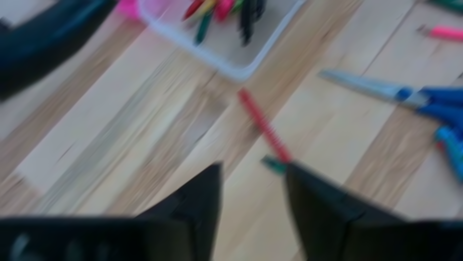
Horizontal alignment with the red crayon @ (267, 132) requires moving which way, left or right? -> Right, as far as I can tell.
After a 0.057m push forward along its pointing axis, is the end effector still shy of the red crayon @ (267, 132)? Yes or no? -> yes
